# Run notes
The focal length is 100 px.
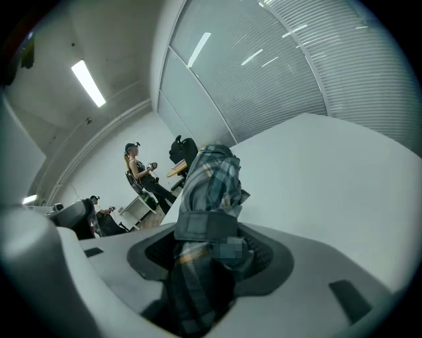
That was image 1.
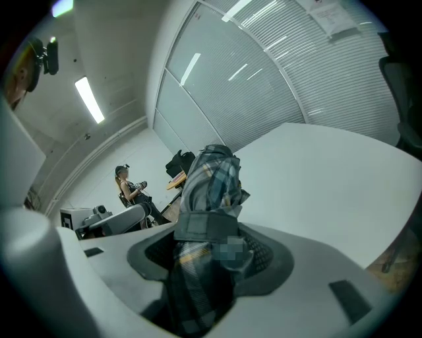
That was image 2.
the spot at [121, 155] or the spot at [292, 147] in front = spot at [292, 147]
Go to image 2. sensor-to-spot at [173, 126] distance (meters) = 2.01
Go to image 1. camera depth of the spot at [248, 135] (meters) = 1.14
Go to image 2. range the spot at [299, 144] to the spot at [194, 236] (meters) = 0.58
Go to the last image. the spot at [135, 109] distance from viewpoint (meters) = 2.42
